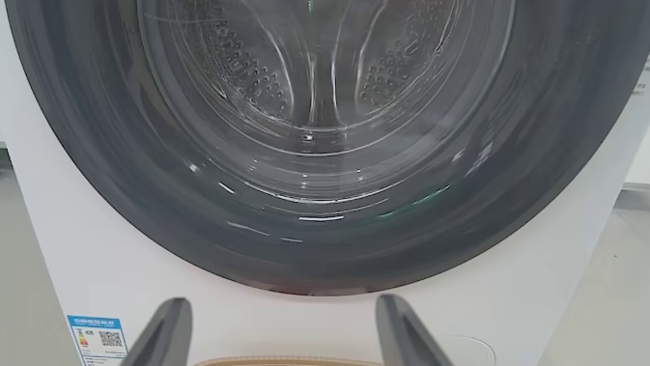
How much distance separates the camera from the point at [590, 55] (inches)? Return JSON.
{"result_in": 15.7}
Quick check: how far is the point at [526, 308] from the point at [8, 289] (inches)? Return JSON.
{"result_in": 29.1}
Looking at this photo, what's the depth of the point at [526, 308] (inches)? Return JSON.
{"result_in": 21.7}
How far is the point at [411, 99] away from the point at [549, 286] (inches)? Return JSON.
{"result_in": 10.4}
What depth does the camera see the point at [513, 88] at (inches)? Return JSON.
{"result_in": 16.7}
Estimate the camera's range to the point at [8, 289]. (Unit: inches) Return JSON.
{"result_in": 26.5}
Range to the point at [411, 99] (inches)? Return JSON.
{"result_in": 18.6}
